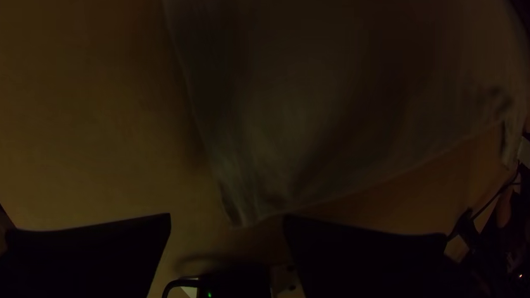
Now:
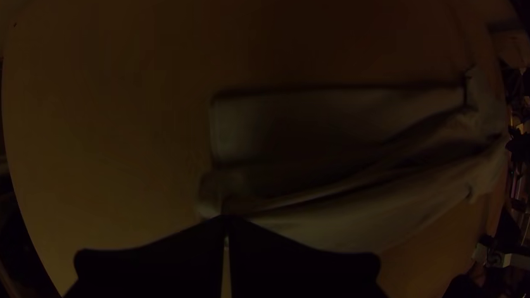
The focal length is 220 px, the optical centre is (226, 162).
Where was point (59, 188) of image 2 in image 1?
out of view
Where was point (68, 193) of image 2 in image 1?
out of view
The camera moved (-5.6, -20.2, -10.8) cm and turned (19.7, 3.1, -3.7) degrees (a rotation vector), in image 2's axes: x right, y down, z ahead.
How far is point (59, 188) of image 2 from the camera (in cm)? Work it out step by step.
Same point in image 1: out of view, so can't triangulate
Depth by eye ≈ 18.8 cm
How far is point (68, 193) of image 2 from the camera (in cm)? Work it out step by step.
Same point in image 1: out of view, so can't triangulate
Depth by eye ≈ 18.9 cm
